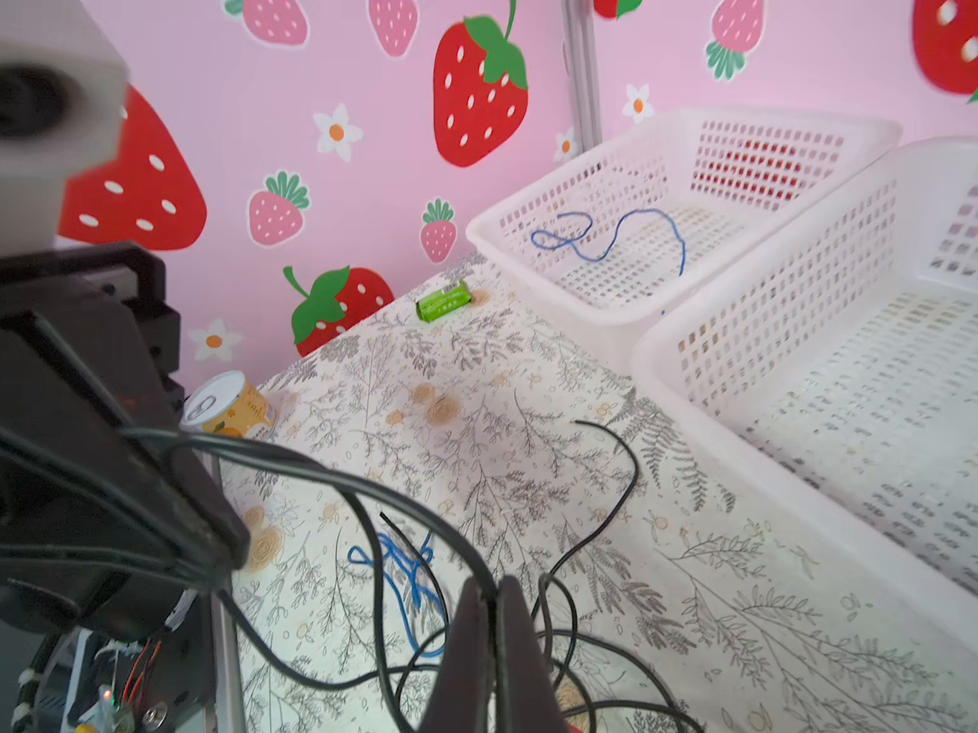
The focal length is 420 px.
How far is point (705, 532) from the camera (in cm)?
28.6
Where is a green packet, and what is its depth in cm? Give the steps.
Pixel: (436, 304)
Edge pixels: (416, 314), (467, 289)
Size in pixels = sqrt((467 - 416)^2 + (314 - 289)^2) = 57 px
Real size ≈ 7.4 cm
Depth = focal length * real size / size in pixels = 420 * 7.4 / 57 = 54.5 cm
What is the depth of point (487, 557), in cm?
31.7
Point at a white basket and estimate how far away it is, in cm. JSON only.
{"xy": [731, 169], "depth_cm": 51.3}
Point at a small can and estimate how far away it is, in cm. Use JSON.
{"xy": [228, 408], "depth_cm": 44.8}
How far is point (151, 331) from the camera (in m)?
0.153
